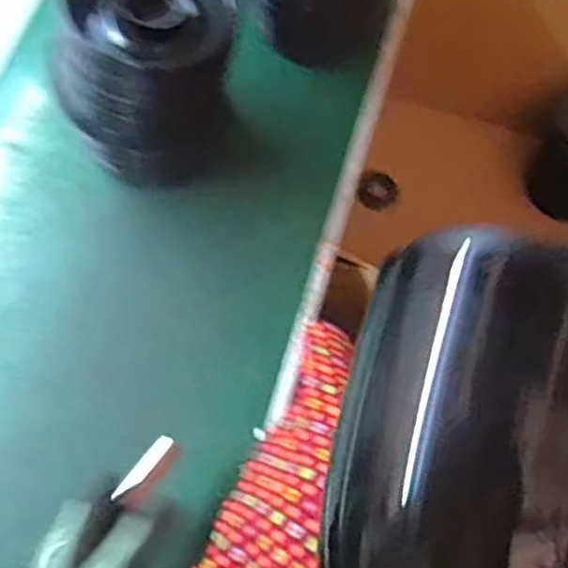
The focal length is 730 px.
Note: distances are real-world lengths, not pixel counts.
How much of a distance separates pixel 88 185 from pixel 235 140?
0.430 ft

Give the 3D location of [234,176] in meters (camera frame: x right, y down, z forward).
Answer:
(-0.043, -0.093, 0.630)

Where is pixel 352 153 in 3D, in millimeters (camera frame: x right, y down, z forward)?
(60, -115, 640)

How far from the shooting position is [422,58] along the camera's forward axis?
3.652 ft

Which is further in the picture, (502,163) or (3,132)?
(502,163)

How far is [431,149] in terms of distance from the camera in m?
1.206

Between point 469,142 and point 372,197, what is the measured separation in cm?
21.1

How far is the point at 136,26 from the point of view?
1.678ft

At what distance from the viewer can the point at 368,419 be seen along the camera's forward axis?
31.1 cm

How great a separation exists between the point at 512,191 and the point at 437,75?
0.696ft

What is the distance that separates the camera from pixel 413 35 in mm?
1097

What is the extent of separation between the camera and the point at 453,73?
3.595ft

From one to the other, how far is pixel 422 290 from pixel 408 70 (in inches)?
35.32

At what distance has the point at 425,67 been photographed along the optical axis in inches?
43.97

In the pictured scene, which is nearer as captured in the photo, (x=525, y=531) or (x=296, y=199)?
(x=525, y=531)

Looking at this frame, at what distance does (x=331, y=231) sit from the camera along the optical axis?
24.30 inches

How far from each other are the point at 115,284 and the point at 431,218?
0.790m

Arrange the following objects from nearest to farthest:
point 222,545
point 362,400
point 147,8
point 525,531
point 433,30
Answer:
1. point 525,531
2. point 362,400
3. point 222,545
4. point 147,8
5. point 433,30

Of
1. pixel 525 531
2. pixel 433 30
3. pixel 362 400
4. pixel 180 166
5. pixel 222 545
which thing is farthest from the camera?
pixel 433 30

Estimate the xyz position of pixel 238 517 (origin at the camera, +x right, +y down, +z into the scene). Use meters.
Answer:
(-0.028, 0.147, 0.456)

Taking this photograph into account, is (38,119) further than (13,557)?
Yes

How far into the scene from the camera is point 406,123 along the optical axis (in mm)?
1203

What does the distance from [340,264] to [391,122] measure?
2.134 ft
